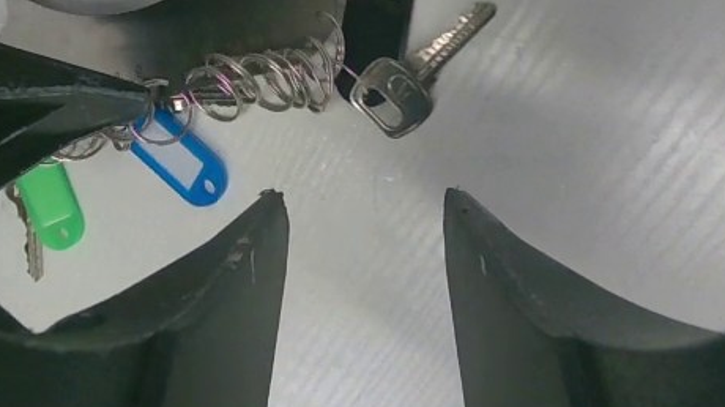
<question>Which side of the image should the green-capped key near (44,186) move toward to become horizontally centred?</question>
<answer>Right.</answer>
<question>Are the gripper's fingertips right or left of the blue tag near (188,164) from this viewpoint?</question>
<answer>Right.</answer>
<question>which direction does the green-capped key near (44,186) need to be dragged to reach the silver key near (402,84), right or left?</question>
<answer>Right.</answer>
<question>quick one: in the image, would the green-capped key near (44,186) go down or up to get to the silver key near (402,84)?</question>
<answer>Up.</answer>
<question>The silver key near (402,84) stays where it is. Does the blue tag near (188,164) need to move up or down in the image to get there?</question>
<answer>Up.</answer>
